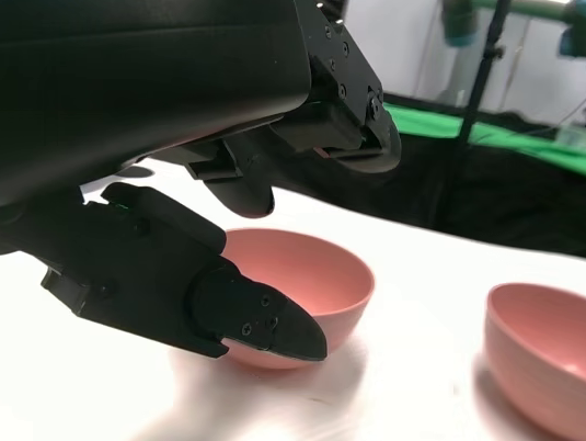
1. How far off is pixel (441,362) from whoever took this picture? (Unit: cm) Number only.
30.0
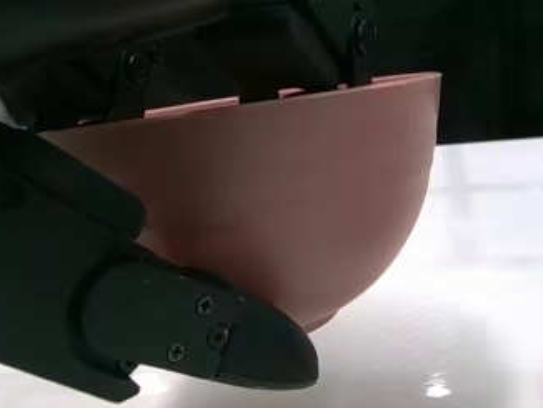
2. How far off is pixel (115,135) from whoever took this picture? (Unit: cm) Number only.
11.8
